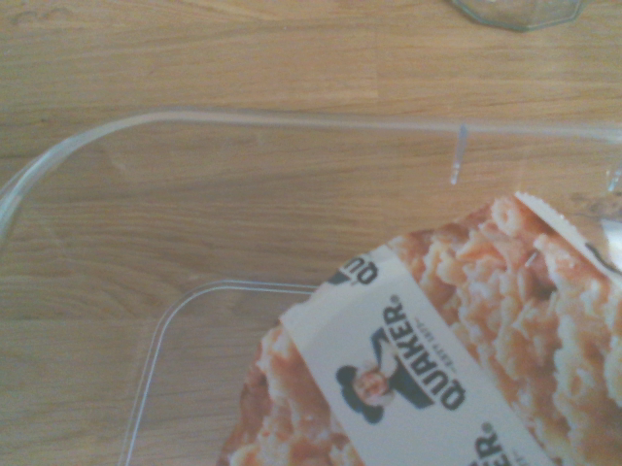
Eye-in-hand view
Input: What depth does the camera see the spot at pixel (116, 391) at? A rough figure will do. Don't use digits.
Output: Twenty-eight centimetres
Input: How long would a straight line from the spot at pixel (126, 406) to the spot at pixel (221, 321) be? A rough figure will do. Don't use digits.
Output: Six centimetres
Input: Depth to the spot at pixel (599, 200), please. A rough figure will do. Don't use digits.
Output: Thirty centimetres
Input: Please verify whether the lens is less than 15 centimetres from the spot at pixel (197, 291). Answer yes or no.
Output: No
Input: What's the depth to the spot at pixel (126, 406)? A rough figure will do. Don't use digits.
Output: Twenty-seven centimetres
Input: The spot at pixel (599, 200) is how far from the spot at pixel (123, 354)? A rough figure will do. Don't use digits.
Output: Twenty-four centimetres
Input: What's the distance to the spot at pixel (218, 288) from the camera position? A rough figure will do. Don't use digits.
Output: Twenty-nine centimetres
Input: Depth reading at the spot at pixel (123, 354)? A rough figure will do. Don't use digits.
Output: Twenty-eight centimetres
